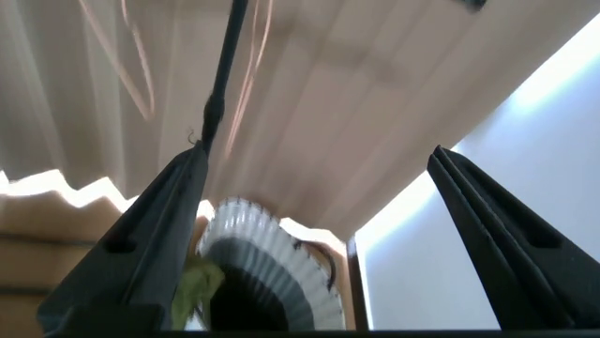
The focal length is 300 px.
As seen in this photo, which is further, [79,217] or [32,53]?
[79,217]

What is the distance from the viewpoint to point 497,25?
0.676 m

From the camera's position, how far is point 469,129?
0.908 meters

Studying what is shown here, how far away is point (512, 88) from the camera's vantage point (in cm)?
80.8

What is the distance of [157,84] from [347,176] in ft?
2.287

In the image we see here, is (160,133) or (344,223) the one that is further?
(344,223)

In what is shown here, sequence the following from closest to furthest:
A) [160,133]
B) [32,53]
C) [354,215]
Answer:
[32,53]
[160,133]
[354,215]

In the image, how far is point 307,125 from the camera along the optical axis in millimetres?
899

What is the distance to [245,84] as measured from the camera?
75.8 cm

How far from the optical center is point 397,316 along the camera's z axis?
3.291 ft

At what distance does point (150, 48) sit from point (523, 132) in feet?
3.081

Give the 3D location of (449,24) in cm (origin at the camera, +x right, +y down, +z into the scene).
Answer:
(34.8, -33.3, 68.4)

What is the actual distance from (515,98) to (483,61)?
159 millimetres

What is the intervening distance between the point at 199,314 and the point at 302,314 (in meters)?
0.335

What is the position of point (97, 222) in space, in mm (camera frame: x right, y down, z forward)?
(-636, 167, 955)

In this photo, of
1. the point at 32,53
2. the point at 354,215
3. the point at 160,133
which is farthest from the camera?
the point at 354,215

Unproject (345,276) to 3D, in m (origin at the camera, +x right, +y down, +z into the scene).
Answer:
(0.195, 0.432, 1.232)

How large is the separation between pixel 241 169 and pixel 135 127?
348mm

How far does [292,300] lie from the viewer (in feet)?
2.739

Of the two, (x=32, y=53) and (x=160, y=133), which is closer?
(x=32, y=53)

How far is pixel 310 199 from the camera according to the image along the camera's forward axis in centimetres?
123.5

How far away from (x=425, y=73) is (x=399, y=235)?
1.799ft

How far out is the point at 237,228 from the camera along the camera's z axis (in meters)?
0.804
